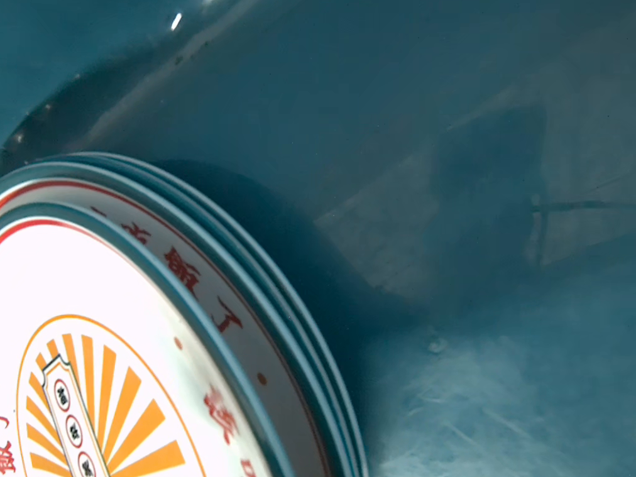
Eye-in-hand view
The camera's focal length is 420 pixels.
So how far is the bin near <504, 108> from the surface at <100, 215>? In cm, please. 10 cm.
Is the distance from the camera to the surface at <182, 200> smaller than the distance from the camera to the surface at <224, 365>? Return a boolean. False
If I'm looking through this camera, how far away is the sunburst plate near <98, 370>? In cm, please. 12 cm.
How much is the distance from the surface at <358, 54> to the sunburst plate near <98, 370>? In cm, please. 11 cm.
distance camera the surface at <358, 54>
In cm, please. 11 cm.
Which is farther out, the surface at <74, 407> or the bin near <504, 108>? The surface at <74, 407>.
